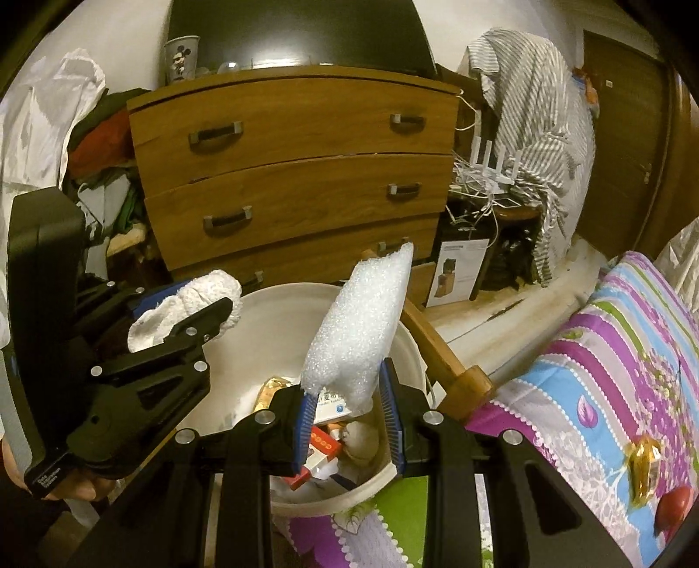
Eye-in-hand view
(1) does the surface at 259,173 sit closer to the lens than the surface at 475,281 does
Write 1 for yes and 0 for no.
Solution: 1
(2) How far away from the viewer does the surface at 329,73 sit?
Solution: 38.6 centimetres
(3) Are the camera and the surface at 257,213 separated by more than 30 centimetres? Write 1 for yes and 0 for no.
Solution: 1
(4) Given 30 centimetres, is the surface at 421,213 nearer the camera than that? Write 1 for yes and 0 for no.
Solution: 0
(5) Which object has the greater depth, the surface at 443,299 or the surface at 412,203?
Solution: the surface at 443,299
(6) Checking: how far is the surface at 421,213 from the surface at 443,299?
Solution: 41.0 centimetres
